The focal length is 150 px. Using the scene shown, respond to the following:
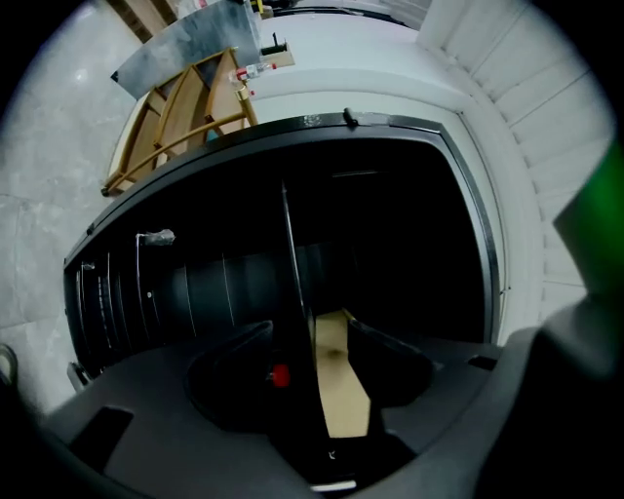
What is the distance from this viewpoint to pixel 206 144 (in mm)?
96

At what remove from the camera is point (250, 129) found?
0.096 metres

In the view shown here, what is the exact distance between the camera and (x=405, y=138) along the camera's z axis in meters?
0.095

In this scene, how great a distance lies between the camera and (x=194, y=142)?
0.502 meters

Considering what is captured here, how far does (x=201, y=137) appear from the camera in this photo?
0.552 meters
